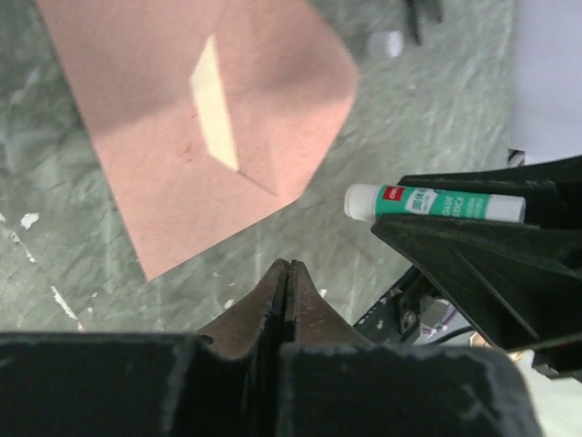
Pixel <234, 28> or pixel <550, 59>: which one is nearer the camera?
pixel <234, 28>
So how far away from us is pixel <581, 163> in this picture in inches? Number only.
5.6
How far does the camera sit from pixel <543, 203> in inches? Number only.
5.9
